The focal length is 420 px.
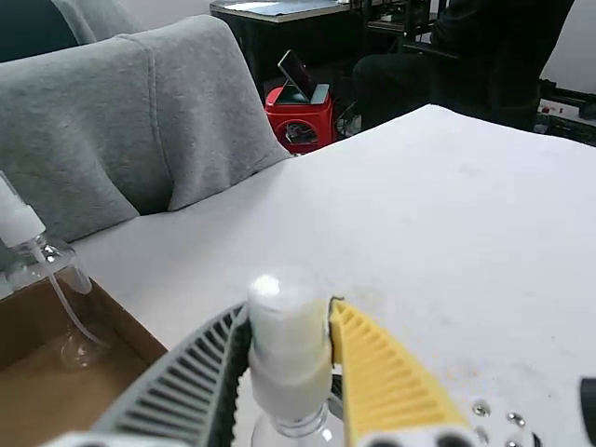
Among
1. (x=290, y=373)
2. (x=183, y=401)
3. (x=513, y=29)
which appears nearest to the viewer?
(x=183, y=401)

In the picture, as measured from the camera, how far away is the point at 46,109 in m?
0.391

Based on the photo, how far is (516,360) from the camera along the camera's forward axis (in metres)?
0.309

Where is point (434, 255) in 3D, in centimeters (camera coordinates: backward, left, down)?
(-40.3, -12.9, 2.9)

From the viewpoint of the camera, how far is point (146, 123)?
463 millimetres

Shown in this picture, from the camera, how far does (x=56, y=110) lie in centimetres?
39.8

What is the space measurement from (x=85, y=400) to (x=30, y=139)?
0.804 ft

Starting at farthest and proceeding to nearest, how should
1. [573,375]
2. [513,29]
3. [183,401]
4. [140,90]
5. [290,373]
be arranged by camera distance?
[513,29]
[140,90]
[573,375]
[290,373]
[183,401]

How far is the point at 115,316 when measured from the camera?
35.0 cm

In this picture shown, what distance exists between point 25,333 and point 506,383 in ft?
1.220

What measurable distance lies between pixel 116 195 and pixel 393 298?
33.5 cm

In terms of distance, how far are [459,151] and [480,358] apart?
323 millimetres

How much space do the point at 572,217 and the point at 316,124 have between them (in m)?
1.179

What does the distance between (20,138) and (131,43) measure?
5.35 inches

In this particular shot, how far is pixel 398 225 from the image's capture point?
17.42 inches

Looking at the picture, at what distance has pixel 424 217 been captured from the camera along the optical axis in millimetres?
449

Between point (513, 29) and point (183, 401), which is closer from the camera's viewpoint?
point (183, 401)

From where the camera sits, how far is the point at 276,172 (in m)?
0.551

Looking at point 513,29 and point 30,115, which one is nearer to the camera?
point 30,115

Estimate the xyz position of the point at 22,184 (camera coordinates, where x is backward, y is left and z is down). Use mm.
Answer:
(-411, 270, -39)

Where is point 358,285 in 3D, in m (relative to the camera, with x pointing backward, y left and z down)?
(-0.382, -0.053, 0.055)

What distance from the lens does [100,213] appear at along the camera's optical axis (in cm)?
48.3

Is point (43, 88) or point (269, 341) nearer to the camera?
point (269, 341)
